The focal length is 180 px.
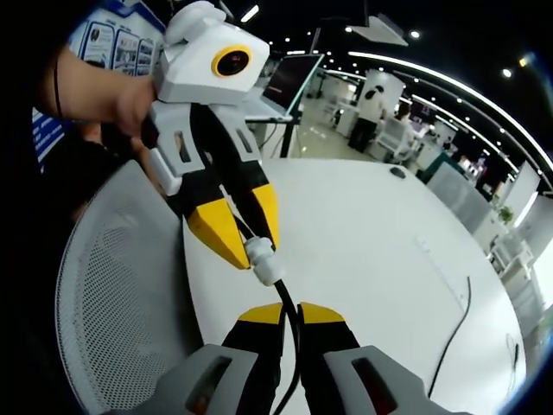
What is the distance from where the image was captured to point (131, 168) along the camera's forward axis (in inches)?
8.36

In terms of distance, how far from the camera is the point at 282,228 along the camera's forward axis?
0.38 metres

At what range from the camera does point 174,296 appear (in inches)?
9.17

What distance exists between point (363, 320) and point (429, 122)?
3939mm

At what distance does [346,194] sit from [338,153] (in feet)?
9.09

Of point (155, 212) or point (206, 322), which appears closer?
point (206, 322)

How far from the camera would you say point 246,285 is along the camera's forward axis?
276 millimetres

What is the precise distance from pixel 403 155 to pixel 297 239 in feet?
10.13

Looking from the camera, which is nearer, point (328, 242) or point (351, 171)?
point (328, 242)

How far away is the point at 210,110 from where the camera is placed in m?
0.12

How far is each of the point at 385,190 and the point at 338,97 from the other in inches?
210.16

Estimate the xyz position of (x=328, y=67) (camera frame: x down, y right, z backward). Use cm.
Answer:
(-475.5, 140.0, -430.7)

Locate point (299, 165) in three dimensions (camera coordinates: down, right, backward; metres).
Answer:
(-0.171, 0.049, -0.612)

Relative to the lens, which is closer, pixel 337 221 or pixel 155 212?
pixel 155 212

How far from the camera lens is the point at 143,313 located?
159mm

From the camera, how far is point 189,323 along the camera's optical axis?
0.22 metres

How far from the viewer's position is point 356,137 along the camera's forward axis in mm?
3246
